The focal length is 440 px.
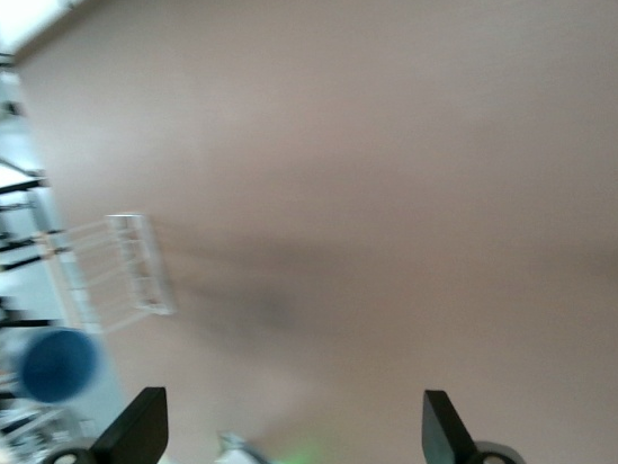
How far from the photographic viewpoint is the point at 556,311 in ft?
1.346

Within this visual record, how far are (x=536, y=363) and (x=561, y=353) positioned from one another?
30 mm

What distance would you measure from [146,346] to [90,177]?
444 millimetres

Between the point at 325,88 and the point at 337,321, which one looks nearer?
the point at 325,88

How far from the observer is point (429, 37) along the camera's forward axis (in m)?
0.415

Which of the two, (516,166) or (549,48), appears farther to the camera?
(516,166)

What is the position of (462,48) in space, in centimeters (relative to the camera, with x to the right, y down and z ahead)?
(14.2, -16.9, 39.8)

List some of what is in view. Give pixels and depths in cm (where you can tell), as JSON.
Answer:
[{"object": "rack", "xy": [124, 268], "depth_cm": 107.1}, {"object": "cup", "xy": [59, 363]}]

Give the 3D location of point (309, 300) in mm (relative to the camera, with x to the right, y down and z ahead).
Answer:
(1, 102, 652)

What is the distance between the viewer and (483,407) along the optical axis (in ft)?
1.641

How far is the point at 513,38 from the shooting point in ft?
1.201

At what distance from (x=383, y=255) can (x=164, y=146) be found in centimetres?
46.5

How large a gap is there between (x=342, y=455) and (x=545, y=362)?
1.365 feet

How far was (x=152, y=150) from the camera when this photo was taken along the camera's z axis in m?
0.815

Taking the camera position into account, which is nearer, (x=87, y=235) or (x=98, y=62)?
(x=98, y=62)

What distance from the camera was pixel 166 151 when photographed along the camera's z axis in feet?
2.583

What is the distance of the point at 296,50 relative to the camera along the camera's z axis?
526mm

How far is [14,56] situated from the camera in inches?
44.01
